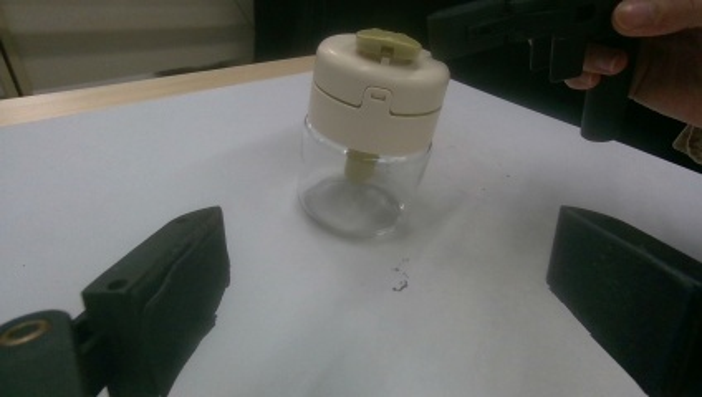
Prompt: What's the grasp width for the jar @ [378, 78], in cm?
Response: 8cm

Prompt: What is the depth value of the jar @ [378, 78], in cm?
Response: 18cm

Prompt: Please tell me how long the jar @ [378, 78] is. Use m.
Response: 0.13m

